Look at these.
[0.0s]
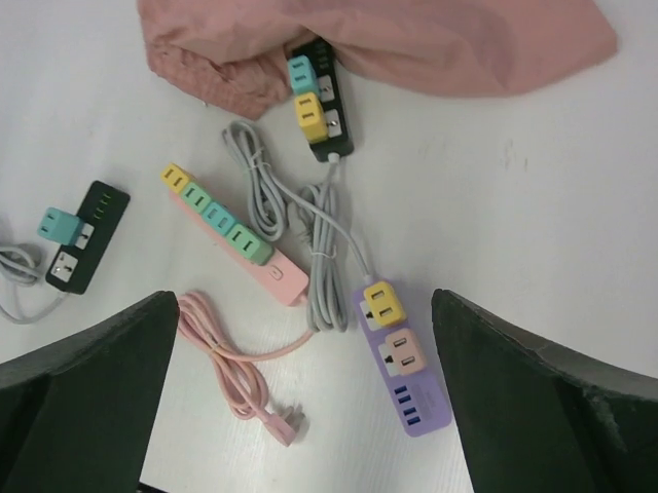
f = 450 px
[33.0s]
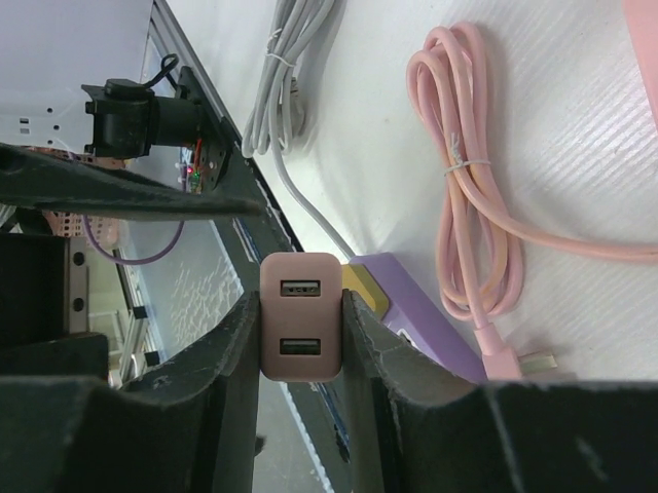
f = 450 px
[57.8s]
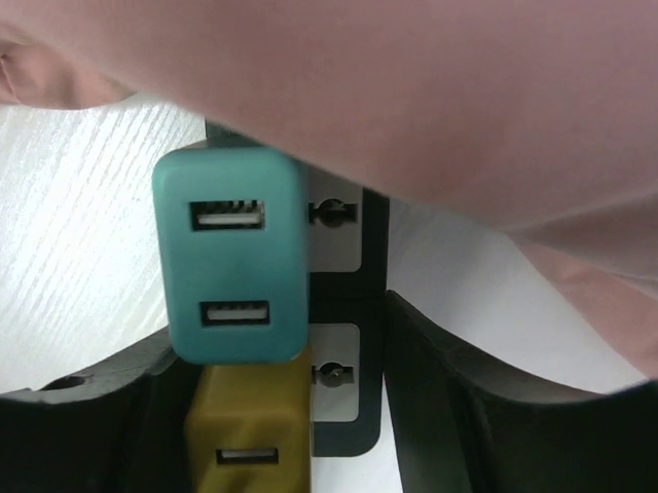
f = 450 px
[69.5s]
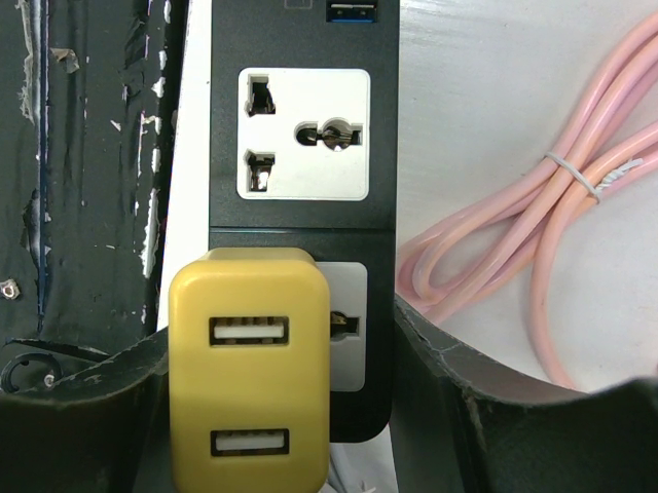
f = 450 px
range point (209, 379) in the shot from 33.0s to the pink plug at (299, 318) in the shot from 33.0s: 0.061 m.
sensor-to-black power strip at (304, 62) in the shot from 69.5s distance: 0.112 m.
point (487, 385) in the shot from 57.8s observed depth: 0.072 m.
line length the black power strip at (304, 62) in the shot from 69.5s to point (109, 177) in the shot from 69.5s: 0.146 m.
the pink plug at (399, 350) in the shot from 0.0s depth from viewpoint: 0.414 m.
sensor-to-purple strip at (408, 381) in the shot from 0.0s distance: 0.448 m.
